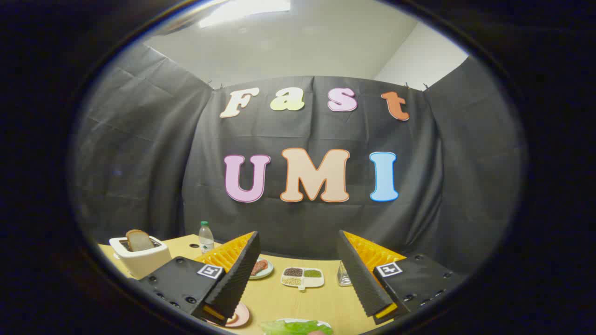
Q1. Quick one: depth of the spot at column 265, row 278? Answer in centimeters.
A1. roughly 45 centimeters

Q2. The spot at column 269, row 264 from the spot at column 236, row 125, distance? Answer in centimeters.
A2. roughly 91 centimeters

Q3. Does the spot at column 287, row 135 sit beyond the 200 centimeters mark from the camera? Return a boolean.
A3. false

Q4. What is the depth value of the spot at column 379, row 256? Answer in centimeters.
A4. roughly 8 centimeters

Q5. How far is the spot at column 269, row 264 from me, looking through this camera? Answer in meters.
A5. roughly 0.53 meters

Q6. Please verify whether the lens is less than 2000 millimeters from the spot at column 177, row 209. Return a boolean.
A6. true

